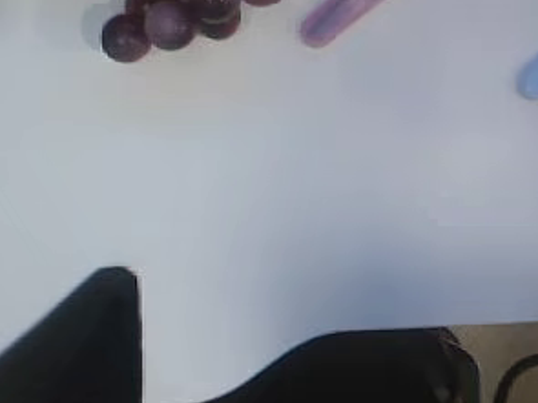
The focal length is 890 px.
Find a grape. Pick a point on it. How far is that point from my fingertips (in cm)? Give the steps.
Where the fingertips would meet: pixel (353, 326), depth ~ 12.0 cm
Grape: pixel (123, 39), depth ~ 32.2 cm
Forward = object depth - fingertip depth = 32.2 - 12.0 = 20.2 cm
Right of the fingertips ~ -7.9 cm
Down from the fingertips ~ -5.0 cm
Total distance = sqrt(forward**2 + right**2 + down**2) = sqrt(20.2**2 + (-7.9)**2 + (-5.0)**2) = 22.3 cm
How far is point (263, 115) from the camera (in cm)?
36.2
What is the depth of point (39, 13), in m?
0.34
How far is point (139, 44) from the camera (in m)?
0.33
